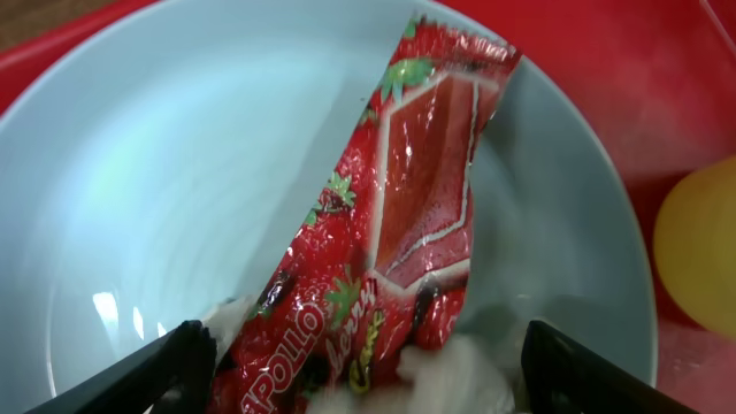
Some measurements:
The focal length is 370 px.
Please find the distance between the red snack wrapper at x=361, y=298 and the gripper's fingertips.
around 0.018 m
